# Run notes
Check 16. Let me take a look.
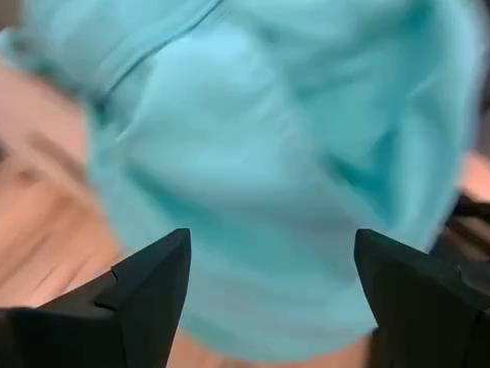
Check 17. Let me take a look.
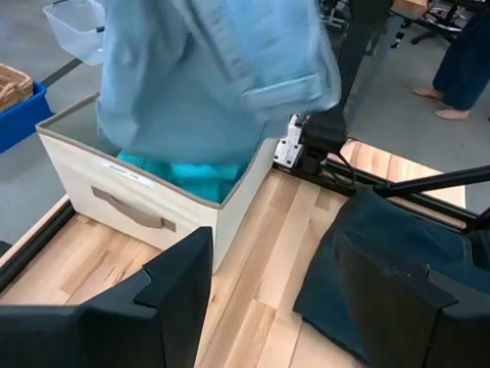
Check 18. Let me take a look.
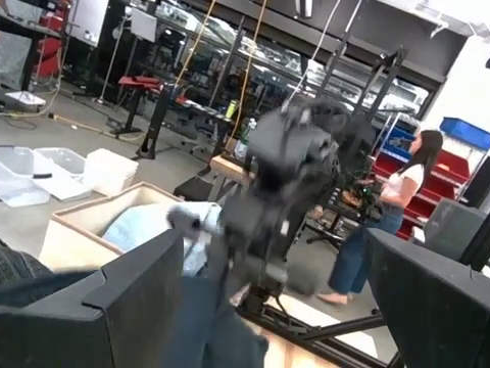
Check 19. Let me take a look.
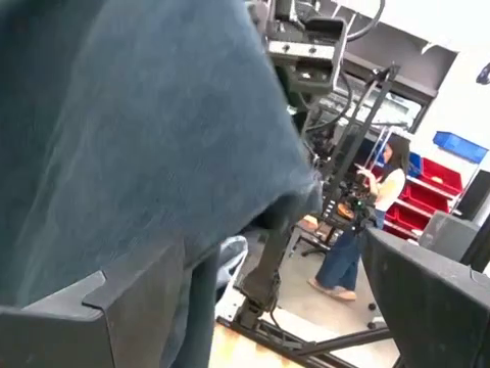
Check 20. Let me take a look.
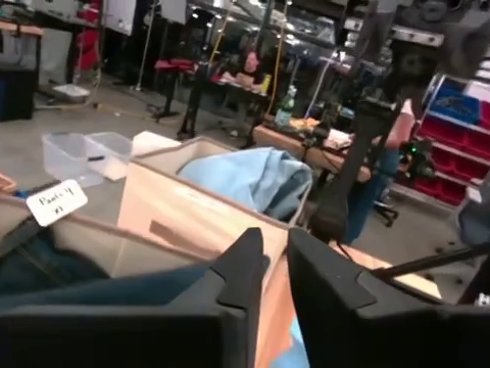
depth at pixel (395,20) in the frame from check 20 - 351 mm.
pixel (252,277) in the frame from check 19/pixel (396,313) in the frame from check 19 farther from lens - Pixel (252,277) in the frame from check 19.
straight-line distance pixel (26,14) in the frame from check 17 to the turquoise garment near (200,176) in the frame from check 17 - 3070 mm.
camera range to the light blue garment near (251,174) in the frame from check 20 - 636 mm.
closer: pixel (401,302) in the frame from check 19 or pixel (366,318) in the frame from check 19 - Pixel (401,302) in the frame from check 19.
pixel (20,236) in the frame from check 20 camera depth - 319 mm.
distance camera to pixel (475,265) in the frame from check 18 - 653 mm.
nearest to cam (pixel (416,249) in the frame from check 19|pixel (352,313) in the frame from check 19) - Pixel (416,249) in the frame from check 19.
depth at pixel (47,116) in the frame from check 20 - 3565 mm.
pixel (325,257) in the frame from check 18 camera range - 3671 mm.
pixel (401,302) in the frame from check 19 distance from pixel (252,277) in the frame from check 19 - 701 mm.
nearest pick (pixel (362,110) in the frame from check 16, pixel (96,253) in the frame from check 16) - Pixel (362,110) in the frame from check 16.
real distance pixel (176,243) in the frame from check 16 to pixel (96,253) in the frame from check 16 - 280 mm.
